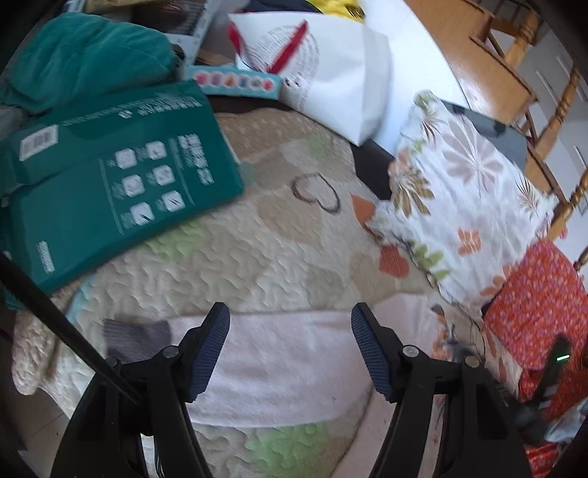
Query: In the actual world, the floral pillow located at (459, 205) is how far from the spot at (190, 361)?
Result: 532 millimetres
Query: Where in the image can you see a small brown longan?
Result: This image doesn't seem to have a small brown longan in it.
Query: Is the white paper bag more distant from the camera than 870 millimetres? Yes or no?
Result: no
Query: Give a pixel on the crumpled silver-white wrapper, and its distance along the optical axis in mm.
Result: I can't answer that: there isn't a crumpled silver-white wrapper in the photo.
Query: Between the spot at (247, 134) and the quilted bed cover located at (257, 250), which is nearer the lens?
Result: the quilted bed cover located at (257, 250)
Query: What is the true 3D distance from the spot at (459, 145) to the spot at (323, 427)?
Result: 578 millimetres
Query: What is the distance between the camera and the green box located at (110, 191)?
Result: 172 millimetres
